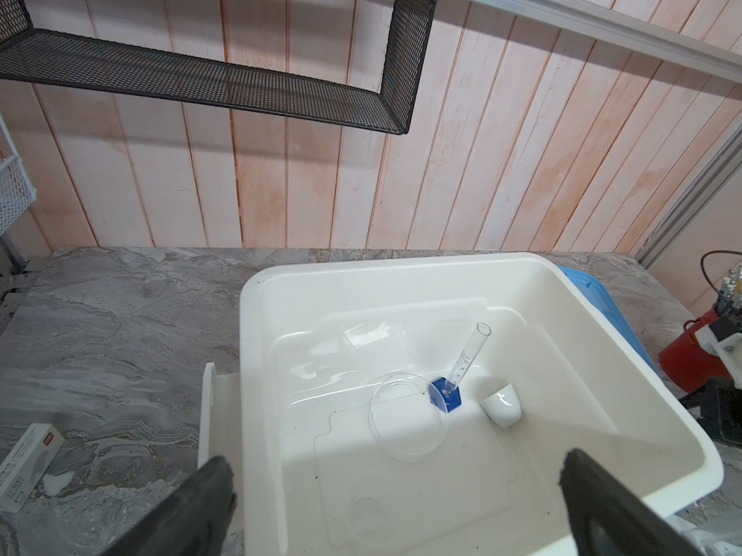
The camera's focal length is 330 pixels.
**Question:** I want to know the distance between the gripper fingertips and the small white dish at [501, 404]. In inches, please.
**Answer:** 13.7

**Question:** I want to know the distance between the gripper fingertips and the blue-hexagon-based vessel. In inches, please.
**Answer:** 13.5

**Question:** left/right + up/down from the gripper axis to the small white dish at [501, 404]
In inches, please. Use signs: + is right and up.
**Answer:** 5.1, -8.6

